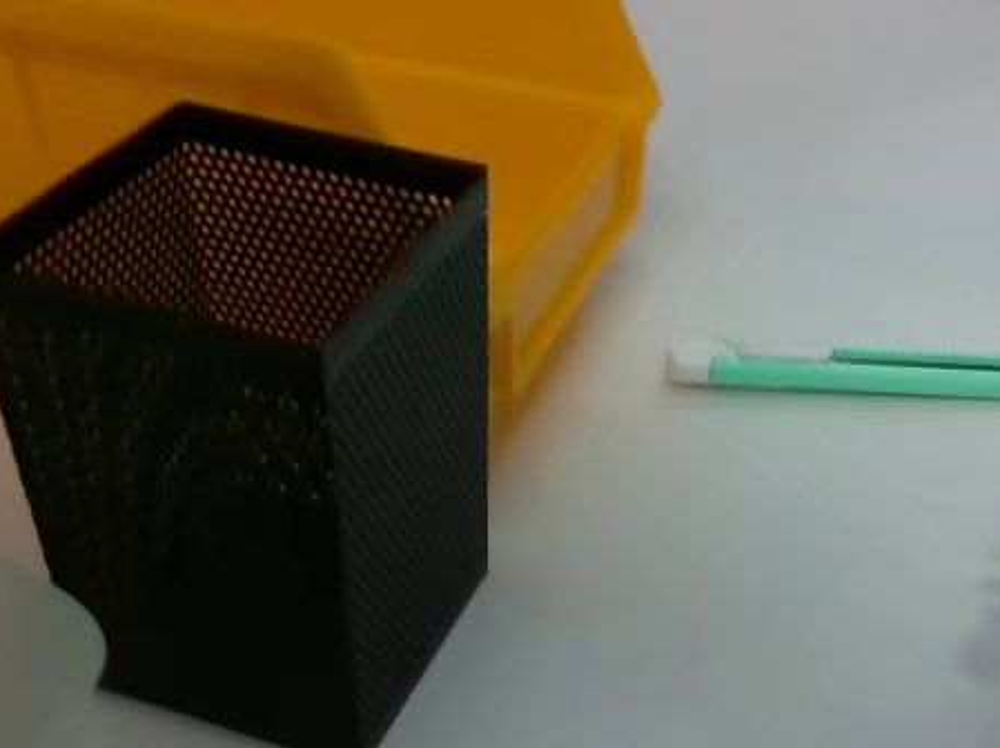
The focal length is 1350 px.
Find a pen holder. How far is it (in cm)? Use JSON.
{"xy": [243, 421], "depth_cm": 23.5}
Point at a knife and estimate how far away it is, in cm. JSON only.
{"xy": [887, 372], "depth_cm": 39.7}
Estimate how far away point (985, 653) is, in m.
0.324
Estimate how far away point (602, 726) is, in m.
0.303
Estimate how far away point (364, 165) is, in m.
0.277
